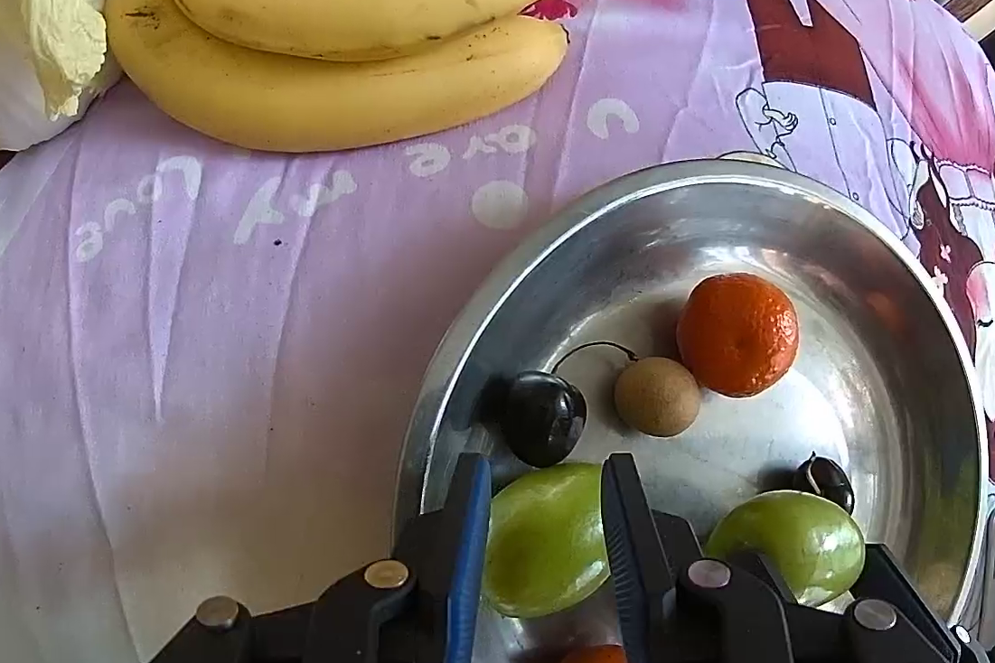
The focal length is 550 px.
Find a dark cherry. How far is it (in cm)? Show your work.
Pixel: (545, 411)
Endpoints: (527, 463), (556, 376)
Apparent size = √((556 − 527)² + (463 − 376)²) = 92 px
Actual size ≈ 2.7 cm
Depth = focal length × actual size ÷ apparent size = 550 × 2.7 ÷ 92 = 16.1 cm
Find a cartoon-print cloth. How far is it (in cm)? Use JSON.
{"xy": [124, 362], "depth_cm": 14.6}
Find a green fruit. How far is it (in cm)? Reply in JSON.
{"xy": [811, 537], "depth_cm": 13.0}
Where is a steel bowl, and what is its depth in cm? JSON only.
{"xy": [877, 391], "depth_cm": 20.5}
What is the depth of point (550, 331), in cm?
17.3
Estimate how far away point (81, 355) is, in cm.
14.2
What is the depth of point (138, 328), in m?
0.149
